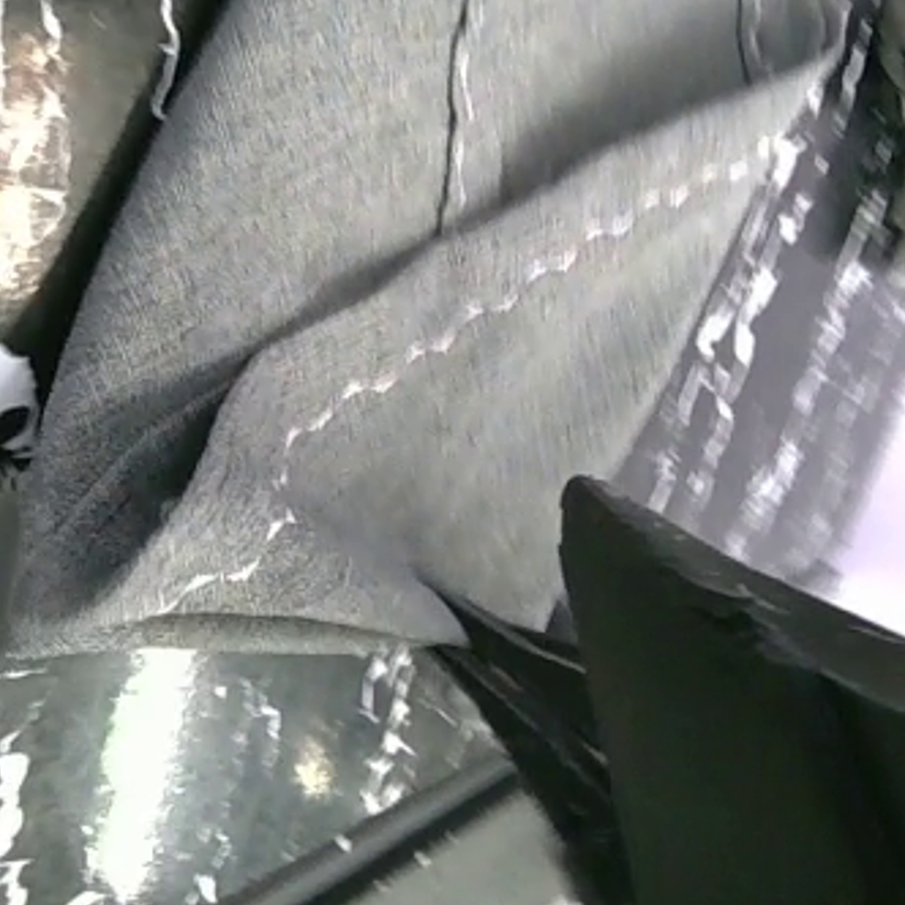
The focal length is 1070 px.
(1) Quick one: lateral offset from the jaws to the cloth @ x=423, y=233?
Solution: 1.1 inches to the right
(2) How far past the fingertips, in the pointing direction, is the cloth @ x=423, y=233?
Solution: 4.3 inches
